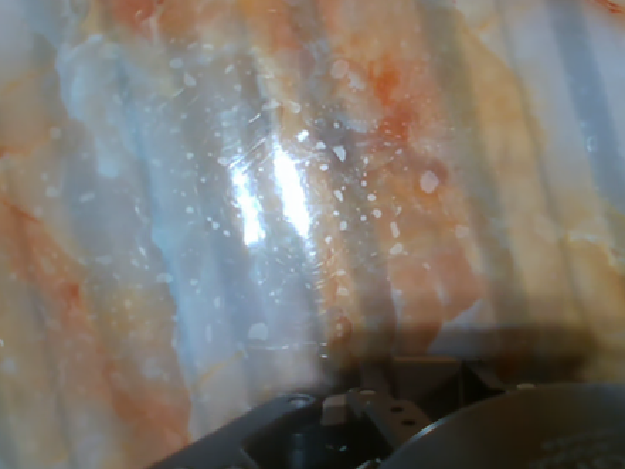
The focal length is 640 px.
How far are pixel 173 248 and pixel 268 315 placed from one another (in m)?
0.041

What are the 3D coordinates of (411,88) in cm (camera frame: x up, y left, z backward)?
(5.2, -3.5, -22.7)

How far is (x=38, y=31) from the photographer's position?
0.748ft

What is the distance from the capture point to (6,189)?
0.737 feet

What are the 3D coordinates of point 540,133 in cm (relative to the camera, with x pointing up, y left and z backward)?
(3.6, -8.1, -22.6)

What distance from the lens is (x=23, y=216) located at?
0.735ft

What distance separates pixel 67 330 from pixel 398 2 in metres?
0.163

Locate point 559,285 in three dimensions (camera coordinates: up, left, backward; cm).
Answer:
(-1.8, -8.6, -22.4)

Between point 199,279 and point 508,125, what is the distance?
4.79 inches

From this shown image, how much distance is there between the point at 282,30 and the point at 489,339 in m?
0.131

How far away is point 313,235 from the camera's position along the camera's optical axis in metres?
0.225

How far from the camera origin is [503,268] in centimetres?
22.4

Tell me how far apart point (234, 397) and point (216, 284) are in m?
0.040

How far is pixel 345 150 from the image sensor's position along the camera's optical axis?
0.226 metres

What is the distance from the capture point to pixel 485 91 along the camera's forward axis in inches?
8.93

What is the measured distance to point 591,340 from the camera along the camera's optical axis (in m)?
0.223

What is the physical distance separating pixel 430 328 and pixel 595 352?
0.058 metres

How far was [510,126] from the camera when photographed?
226mm
